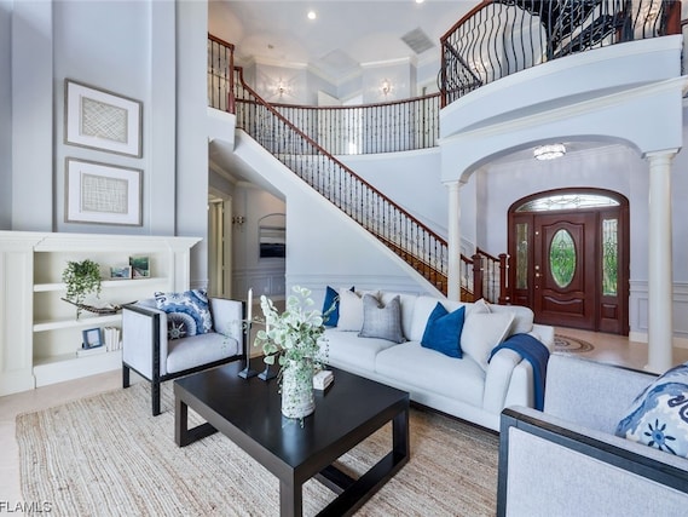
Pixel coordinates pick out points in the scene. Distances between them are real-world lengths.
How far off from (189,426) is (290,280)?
11.0ft

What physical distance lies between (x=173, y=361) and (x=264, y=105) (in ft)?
15.4

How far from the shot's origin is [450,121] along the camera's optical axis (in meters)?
4.15

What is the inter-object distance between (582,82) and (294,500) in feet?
13.0

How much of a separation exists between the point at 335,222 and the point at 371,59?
458cm

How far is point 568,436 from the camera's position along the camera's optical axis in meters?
0.96

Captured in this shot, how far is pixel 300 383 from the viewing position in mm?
1646

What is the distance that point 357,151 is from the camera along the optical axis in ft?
24.8

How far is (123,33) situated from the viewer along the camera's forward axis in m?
3.79

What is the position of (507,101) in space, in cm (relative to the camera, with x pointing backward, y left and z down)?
(-348, -173, -166)

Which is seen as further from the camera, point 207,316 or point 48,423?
point 207,316

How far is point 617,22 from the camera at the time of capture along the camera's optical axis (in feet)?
11.0

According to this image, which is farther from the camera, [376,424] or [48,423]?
[48,423]

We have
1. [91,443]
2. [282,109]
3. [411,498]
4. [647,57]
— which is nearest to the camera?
[411,498]

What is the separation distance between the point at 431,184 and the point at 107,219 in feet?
15.7

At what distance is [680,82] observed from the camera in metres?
2.80

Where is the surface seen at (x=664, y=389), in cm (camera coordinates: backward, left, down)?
(-101, -100, 41)

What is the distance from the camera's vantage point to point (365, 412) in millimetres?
1702

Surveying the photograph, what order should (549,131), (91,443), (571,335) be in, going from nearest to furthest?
(91,443), (549,131), (571,335)

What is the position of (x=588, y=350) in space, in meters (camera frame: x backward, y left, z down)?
(-4.19, -3.14, 1.18)

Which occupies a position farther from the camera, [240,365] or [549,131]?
[549,131]

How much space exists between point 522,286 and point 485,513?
5187 mm

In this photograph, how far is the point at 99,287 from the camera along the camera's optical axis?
3466 millimetres
